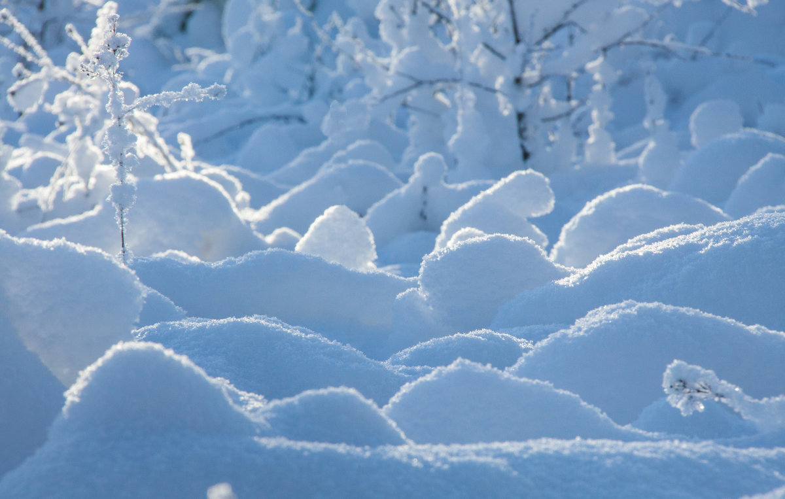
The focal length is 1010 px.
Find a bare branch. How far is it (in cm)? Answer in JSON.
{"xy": [252, 121], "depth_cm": 334.1}
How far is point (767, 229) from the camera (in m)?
1.416
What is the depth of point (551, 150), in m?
2.636
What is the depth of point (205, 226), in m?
1.801
